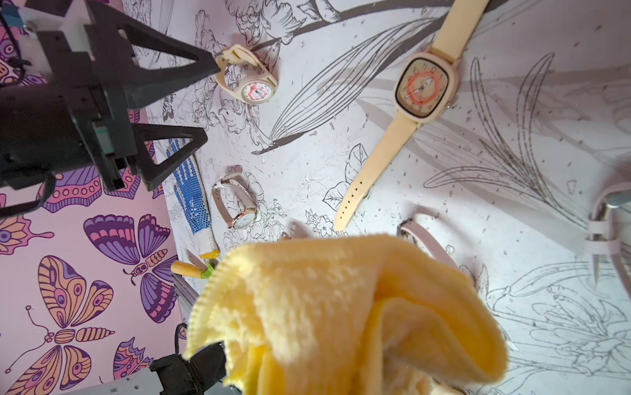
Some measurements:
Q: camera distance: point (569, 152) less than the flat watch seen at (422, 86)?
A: Yes
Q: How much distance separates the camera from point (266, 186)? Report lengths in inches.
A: About 12.0in
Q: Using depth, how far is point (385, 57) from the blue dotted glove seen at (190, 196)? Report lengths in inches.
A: About 16.0in
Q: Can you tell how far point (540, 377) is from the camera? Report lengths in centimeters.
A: About 15.0cm
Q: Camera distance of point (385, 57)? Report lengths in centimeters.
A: About 17.1cm
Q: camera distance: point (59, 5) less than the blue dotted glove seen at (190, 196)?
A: Yes
